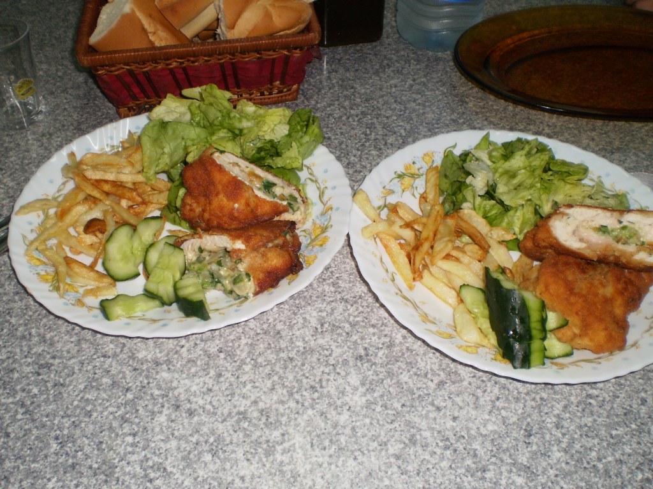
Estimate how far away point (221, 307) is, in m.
0.501
